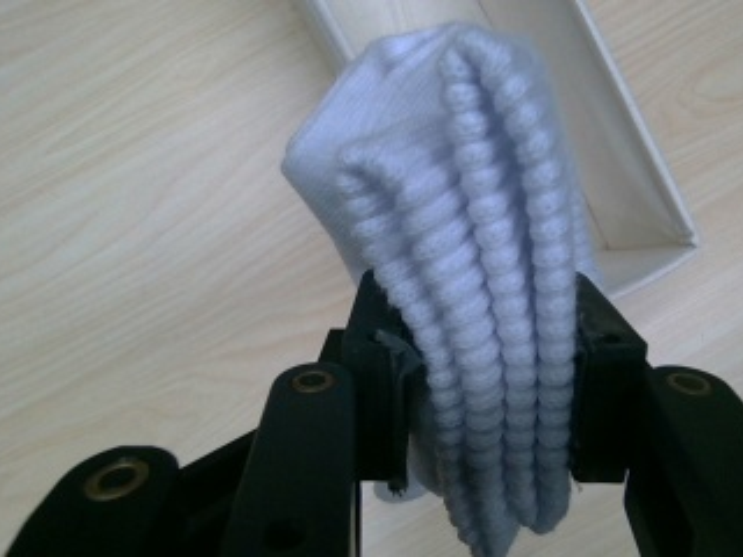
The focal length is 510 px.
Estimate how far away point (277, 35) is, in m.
0.32
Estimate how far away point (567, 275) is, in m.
0.08
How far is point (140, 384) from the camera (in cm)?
31.2
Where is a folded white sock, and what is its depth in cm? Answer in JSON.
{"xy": [456, 233], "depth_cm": 8.2}
